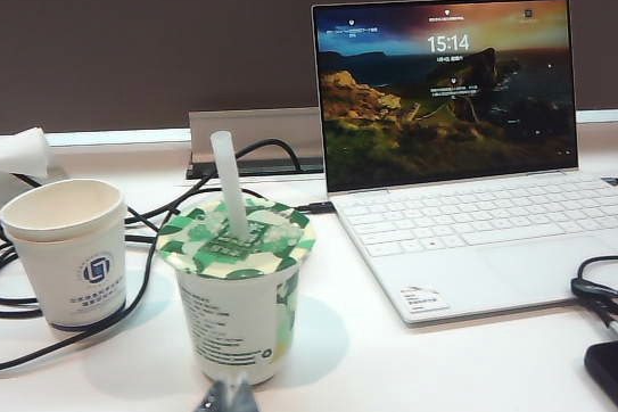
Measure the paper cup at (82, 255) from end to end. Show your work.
Real span ~ 9.9 cm
Endpoints: (50, 185), (109, 314)
Span in the image = sqrt((109 - 50)**2 + (314 - 185)**2) = 142 px
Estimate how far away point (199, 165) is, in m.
0.651
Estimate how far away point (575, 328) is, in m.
0.362
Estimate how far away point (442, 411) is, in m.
0.299
